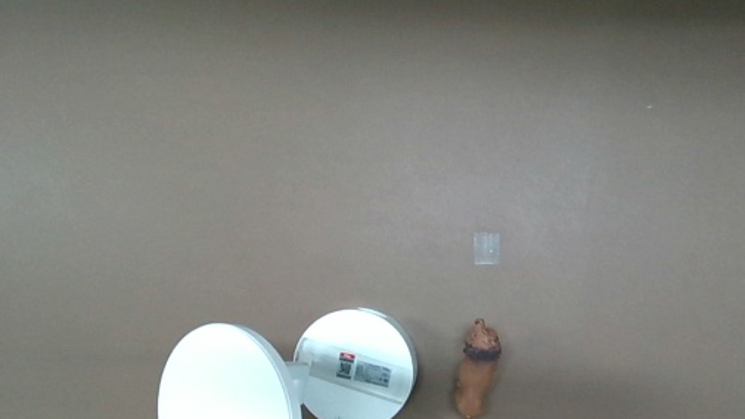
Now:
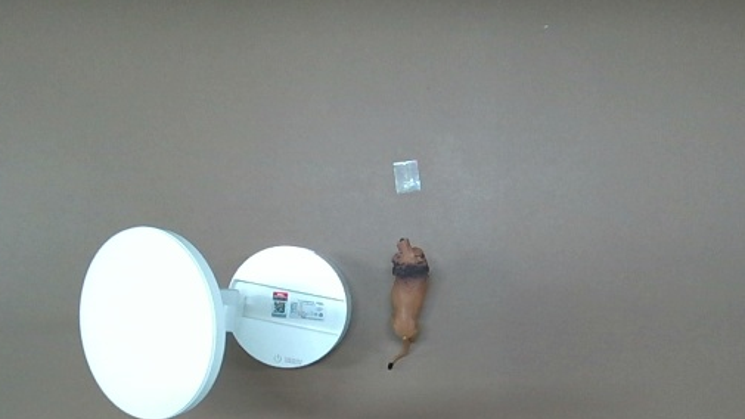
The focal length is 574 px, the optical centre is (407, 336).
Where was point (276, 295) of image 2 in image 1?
[343, 356]
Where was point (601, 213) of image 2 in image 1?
[686, 305]
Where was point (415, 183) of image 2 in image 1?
[494, 256]
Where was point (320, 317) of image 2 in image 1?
[385, 383]
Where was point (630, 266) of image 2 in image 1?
[711, 363]
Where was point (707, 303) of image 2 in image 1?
out of view
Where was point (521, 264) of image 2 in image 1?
[595, 349]
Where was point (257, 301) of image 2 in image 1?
[323, 360]
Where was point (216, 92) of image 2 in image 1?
[303, 145]
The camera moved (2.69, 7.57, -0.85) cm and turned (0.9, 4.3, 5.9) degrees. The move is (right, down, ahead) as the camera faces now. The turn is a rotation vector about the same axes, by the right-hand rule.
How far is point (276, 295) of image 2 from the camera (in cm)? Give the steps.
Same point in image 1: (343, 356)
Lens distortion: small
Without the rotation = (343, 356) rotated by (-0.9, -4.3, -5.9) degrees = (302, 374)
Disparity in y = 374 - 295 = 79 px
Pixels from centre = 374 - 336 = 38 px
Depth = (focal length * move down - pixels from centre * move ahead) / disparity = (574 * 7.57 - 38 * (-0.85)) / 79 = (4345.18 - (-32.3)) / 79 = 4377.48 / 79 = 55.4 cm
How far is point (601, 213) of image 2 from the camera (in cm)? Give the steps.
Same point in image 1: (686, 305)
Lens distortion: small
Without the rotation = (686, 305) rotated by (-0.9, -4.3, -5.9) degrees = (630, 289)
Disparity in y = 289 - 213 = 76 px
Pixels from centre = 289 - 336 = -47 px
Depth = (focal length * move down - pixels from centre * move ahead) / disparity = (574 * 7.57 - (-47) * (-0.85)) / 76 = (4345.18 - 39.95) / 76 = 4305.23 / 76 = 56.6 cm
